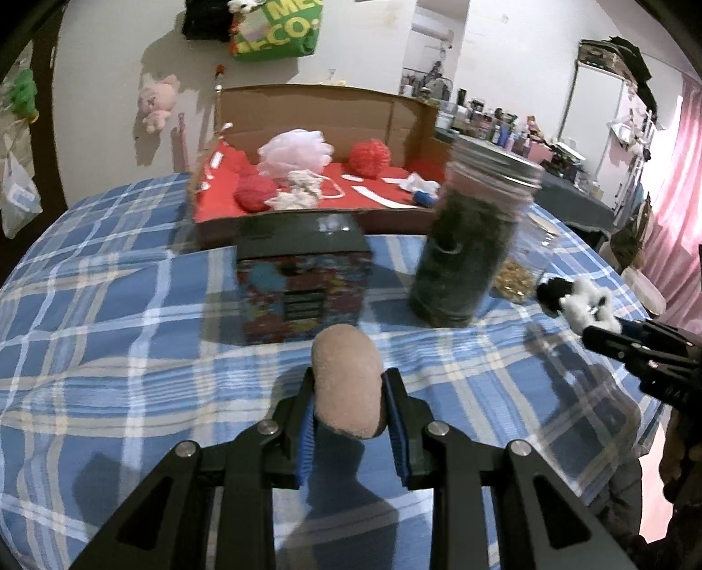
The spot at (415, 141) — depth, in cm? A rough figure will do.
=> 46 centimetres
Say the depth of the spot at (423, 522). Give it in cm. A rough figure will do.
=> 9 centimetres
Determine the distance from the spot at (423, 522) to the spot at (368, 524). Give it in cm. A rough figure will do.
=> 3 centimetres
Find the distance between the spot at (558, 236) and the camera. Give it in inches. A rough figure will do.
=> 7 inches
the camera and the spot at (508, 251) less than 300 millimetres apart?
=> yes
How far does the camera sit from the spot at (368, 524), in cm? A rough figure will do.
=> 9 centimetres
